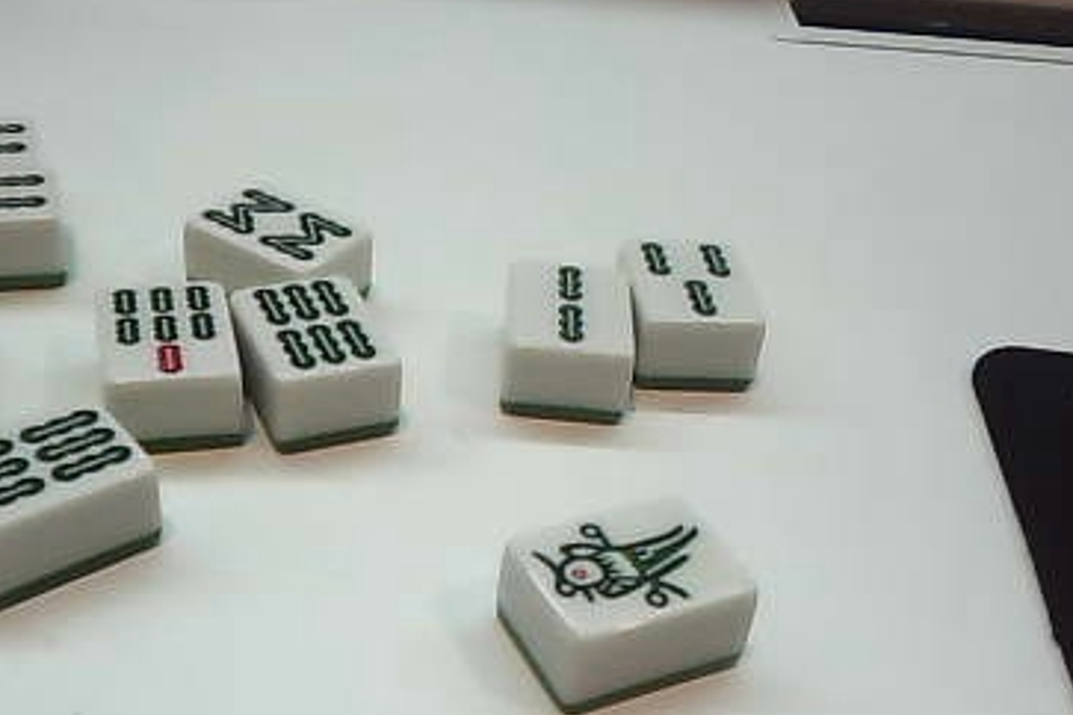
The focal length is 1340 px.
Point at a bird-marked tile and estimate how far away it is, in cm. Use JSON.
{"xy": [628, 601], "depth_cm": 26.3}
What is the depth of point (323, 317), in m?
0.34
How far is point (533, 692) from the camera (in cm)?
27.2
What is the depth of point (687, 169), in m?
0.47
